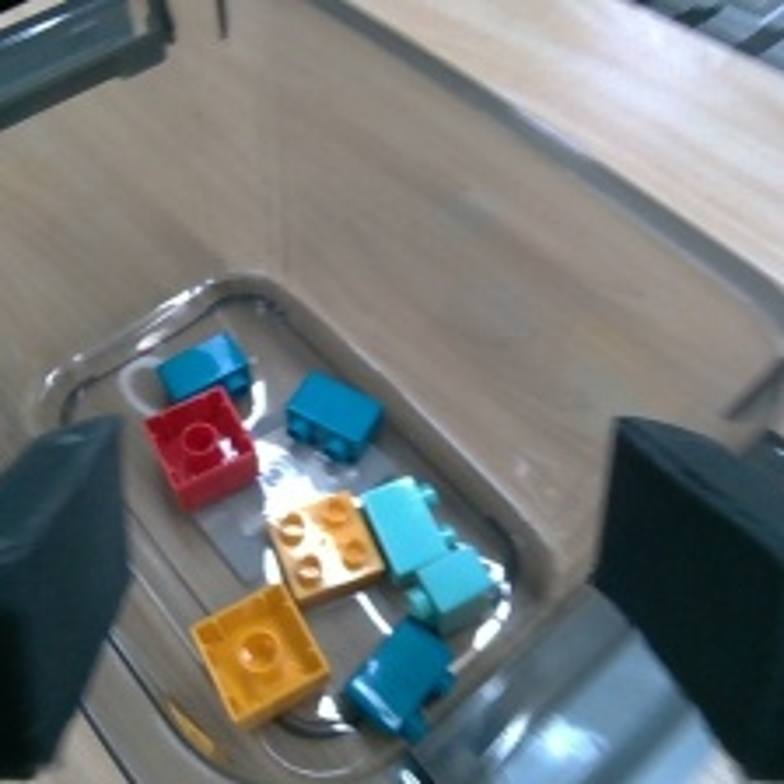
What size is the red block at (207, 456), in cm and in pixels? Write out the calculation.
Real size ≈ 3.5 cm
Endpoints: (182, 405), (226, 492)
Size in the image = √((226 − 182)² + (492 − 405)²) = 97 px
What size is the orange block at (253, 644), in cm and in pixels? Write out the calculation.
Real size ≈ 3.3 cm
Endpoints: (234, 607), (287, 706)
Size in the image = √((287 − 234)² + (706 − 607)²) = 112 px
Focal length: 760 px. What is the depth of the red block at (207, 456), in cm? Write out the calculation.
Depth = focal length × real size / size in the image = 760 × 3.5 / 97 = 27.4 cm
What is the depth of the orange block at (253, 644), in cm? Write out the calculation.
Depth = focal length × real size / size in the image = 760 × 3.3 / 112 = 22.4 cm
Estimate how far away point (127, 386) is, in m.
0.31
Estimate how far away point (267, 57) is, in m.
0.26
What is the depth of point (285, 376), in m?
0.31
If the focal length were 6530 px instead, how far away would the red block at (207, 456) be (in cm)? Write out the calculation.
Depth = focal length × real size / size in the image = 6530 × 3.5 / 97 = 235.6 cm
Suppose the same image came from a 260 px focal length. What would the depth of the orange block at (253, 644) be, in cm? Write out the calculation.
Depth = focal length × real size / size in the image = 260 × 3.3 / 112 = 7.7 cm
